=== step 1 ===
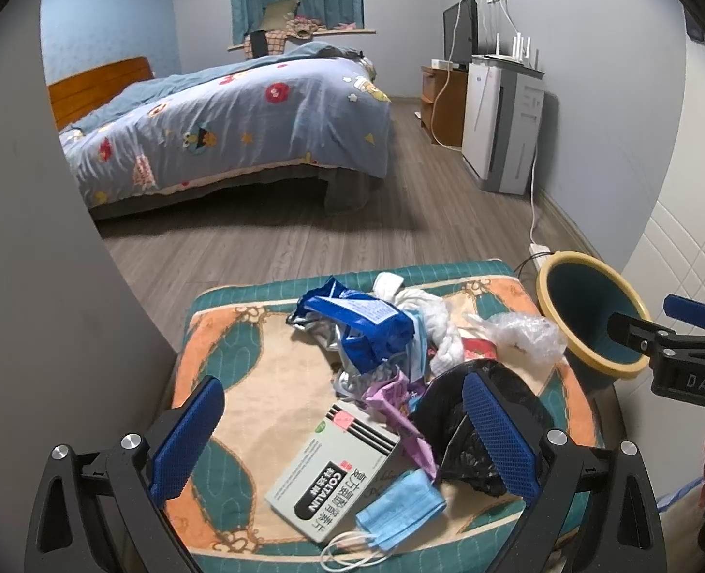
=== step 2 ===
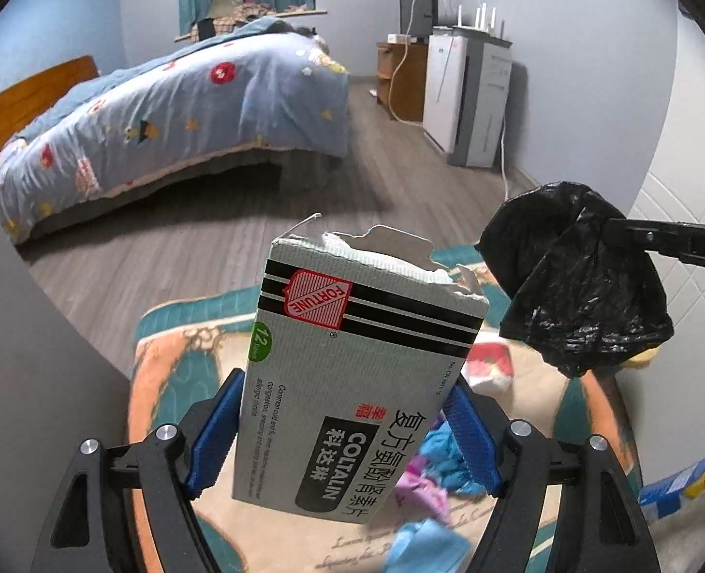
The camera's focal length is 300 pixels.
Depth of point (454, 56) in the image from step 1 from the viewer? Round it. 1.36 meters
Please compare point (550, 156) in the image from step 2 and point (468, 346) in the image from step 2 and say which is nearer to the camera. point (468, 346) in the image from step 2
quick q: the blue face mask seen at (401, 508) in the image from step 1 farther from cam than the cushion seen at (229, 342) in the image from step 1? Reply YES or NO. NO
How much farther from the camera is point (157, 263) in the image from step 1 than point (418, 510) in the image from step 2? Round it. 0.70 meters
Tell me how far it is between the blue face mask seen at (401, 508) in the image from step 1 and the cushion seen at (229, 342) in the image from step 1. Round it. 0.29 meters
